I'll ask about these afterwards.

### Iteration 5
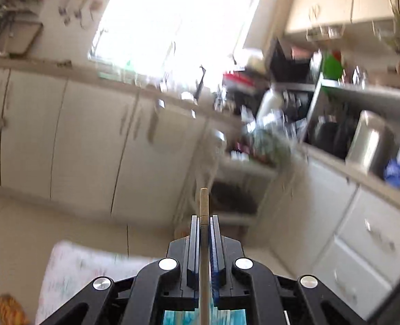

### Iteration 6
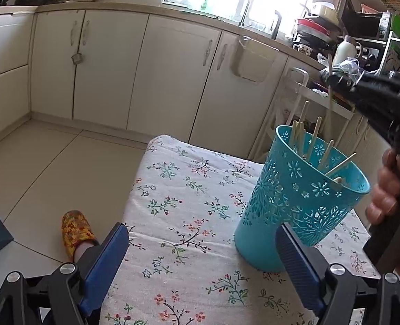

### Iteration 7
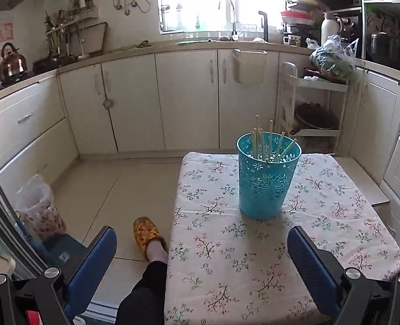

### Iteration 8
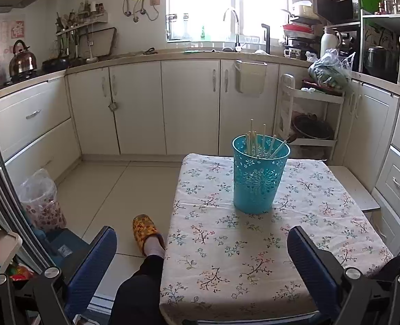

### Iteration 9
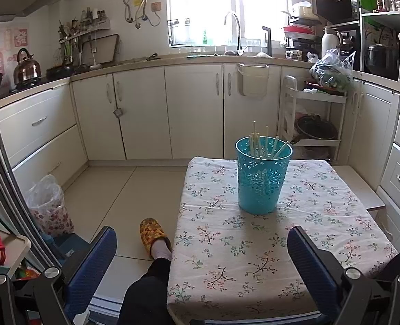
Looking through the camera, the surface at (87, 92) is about 133.8 cm away.
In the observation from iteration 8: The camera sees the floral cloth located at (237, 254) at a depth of 38.5 cm.
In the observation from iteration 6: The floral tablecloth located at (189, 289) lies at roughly 19.8 cm from the camera.
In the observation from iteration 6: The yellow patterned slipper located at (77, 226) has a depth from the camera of 53.2 cm.
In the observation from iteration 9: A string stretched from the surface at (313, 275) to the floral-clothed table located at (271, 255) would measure 34.3 cm.
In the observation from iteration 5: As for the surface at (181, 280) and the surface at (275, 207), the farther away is the surface at (275, 207).
